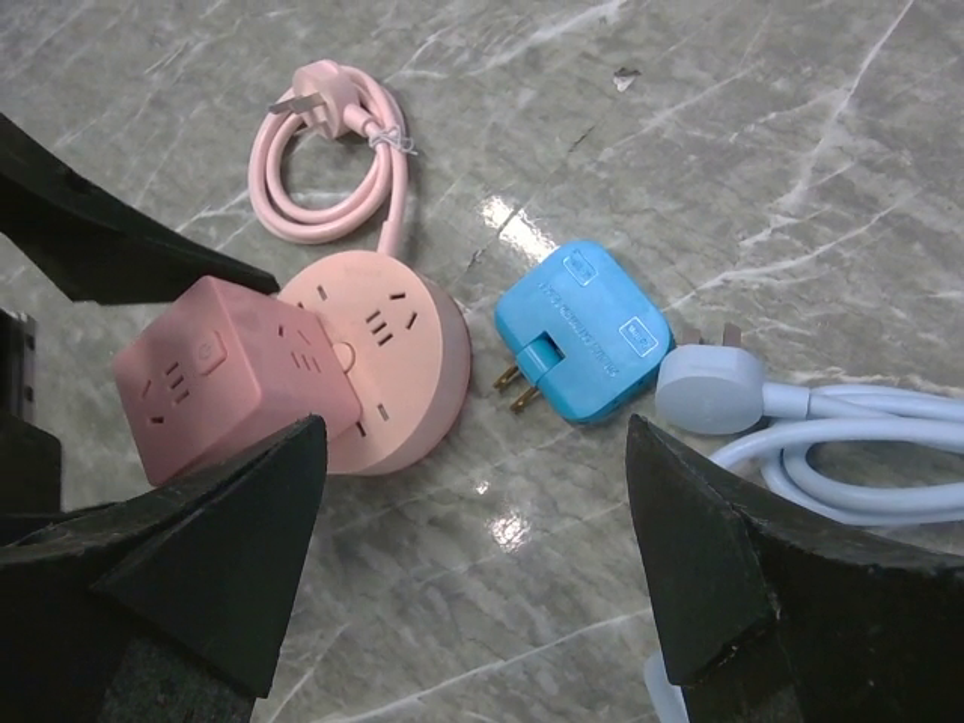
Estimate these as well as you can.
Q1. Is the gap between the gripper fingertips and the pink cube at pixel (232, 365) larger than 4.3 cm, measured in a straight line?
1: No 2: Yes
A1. 2

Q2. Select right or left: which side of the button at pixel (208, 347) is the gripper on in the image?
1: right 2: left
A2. 1

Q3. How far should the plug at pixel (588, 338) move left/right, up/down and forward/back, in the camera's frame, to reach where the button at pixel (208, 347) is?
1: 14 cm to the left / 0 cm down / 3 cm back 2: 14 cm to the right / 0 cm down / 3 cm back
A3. 1

